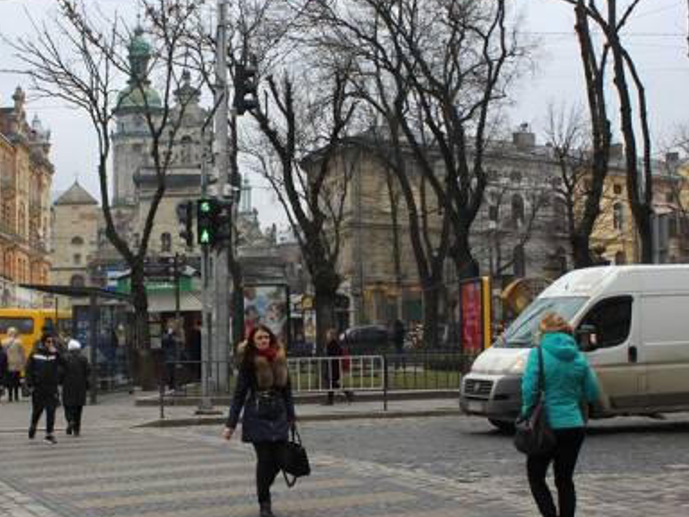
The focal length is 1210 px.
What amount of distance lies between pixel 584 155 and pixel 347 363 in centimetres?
4167

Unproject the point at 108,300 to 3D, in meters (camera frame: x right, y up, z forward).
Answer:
(-6.48, -1.16, 33.02)

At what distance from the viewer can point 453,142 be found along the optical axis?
36990 millimetres

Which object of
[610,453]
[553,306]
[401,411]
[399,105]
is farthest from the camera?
[399,105]

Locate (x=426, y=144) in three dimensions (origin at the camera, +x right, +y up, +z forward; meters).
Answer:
(3.24, 4.54, 48.81)

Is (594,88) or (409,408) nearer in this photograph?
(409,408)

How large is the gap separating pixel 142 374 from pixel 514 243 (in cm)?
5172

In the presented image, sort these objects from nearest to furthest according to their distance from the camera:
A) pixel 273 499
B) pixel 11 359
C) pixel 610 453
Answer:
pixel 273 499
pixel 610 453
pixel 11 359

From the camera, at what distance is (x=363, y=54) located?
35.8 m

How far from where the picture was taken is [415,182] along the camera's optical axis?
246ft

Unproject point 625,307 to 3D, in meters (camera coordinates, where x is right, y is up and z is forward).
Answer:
(4.20, -0.74, 18.54)

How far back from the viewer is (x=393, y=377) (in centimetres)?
2549

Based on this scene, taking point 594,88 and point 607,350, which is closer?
point 607,350

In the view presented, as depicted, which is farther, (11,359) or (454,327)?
(454,327)

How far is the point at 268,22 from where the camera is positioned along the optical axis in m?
35.7

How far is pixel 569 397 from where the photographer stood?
29.2ft

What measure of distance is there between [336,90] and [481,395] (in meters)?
20.9

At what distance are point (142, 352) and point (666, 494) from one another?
21411 mm

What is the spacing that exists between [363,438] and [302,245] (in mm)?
26164

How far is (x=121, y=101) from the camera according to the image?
33.0 m

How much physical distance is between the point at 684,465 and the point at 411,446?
391cm

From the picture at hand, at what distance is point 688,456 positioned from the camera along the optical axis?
49.9ft

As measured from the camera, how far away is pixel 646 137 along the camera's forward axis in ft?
103
